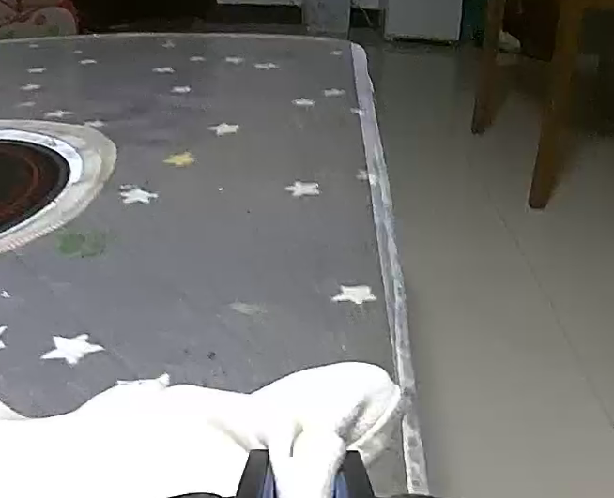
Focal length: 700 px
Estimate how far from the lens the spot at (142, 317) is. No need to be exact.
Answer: The distance from the camera to the spot at (142, 317) comes out to 0.3 m.
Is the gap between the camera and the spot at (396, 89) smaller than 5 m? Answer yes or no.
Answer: yes
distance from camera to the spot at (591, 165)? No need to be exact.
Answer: The spot at (591, 165) is at a depth of 2.5 m.
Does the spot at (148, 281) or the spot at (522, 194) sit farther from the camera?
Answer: Between the spot at (148, 281) and the spot at (522, 194), the greater distance from the camera belongs to the spot at (522, 194).
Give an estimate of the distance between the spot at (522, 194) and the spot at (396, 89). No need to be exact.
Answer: From the spot at (522, 194) to the spot at (396, 89) it is 1.3 m.
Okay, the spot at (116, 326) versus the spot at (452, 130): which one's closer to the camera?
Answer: Comparing the spot at (116, 326) and the spot at (452, 130), the smaller distance from the camera belongs to the spot at (116, 326).
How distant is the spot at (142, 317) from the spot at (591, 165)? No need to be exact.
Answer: The straight-line distance between the spot at (591, 165) and the spot at (142, 317) is 2.5 m.
